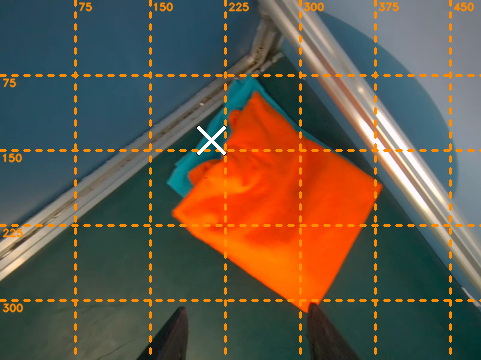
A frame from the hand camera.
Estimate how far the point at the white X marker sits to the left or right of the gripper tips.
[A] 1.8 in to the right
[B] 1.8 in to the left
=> B
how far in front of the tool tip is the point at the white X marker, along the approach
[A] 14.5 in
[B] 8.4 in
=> B
